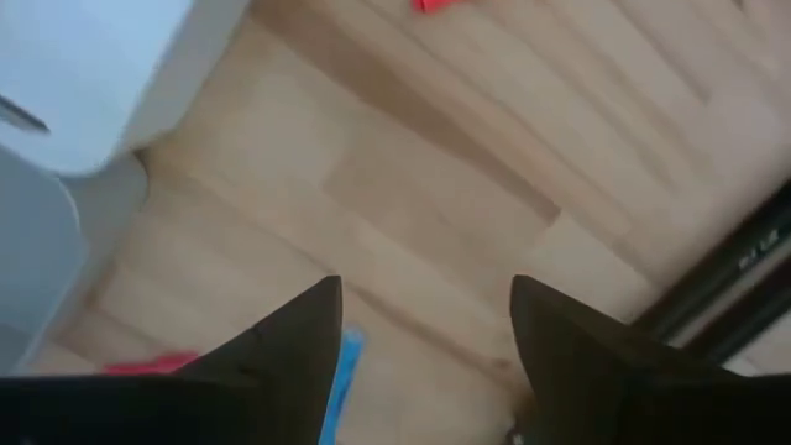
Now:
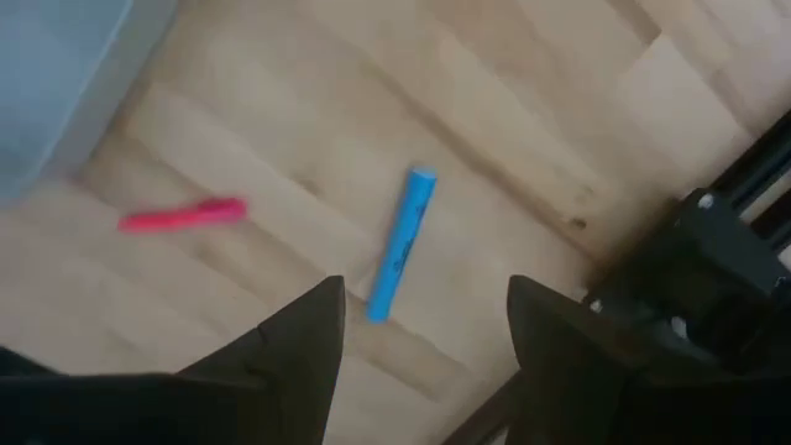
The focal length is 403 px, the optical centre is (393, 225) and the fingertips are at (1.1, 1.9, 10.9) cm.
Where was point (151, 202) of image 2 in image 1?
[122, 355]
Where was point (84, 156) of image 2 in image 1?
[67, 329]
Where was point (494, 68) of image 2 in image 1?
[406, 246]
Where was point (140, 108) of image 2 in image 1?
[109, 288]
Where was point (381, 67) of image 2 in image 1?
[297, 244]
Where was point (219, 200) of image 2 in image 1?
[175, 352]
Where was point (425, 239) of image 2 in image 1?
[360, 385]
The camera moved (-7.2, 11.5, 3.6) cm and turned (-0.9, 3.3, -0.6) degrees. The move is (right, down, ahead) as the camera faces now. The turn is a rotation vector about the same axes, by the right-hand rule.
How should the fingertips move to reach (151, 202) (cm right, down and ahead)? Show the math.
Match in image 1: (122, 355)
Lens distortion: small
Corrected for the turn = (122, 355) rotated by (0.9, -3.3, 0.6) degrees = (87, 350)
Disparity in y = 350 - 202 = 148 px
Pixels from centre = 350 - 225 = 125 px
Depth = (focal length × move down - pixels from centre × move ahead) / disparity = (403 × 11.5 - 125 × 3.6) / 148 = (4634.5 - 450) / 148 = 4184.5 / 148 = 28.3 cm
Right of the camera ≈ -17.2 cm
Down from the camera ≈ -1.7 cm
Offset = (right, down, depth) - fingertips = (-17.2, -1.7, 28.3) - (1.1, 1.9, 10.9) = (-18.3, -3.6, 17.4) cm
Would closing now pinch that exact spot? no
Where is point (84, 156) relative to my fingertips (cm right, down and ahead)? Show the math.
Match in image 1: (67, 329)
Lens distortion: small
Corrected for the turn = (67, 329) rotated by (0.9, -3.3, 0.6) degrees = (27, 324)
Disparity in y = 324 - 156 = 168 px
Pixels from centre = 324 - 225 = 99 px
Depth = (focal length × move down - pixels from centre × move ahead) / disparity = (403 × 11.5 - 99 × 3.6) / 168 = (4634.5 - 356.4) / 168 = 4278.1 / 168 = 25.5 cm
Right of the camera ≈ -19.9 cm
Down from the camera ≈ -4.4 cm
Offset = (right, down, depth) - fingertips = (-19.9, -4.4, 25.5) - (1.1, 1.9, 10.9) = (-21.0, -6.3, 14.6) cm
Would closing now pinch that exact spot? no
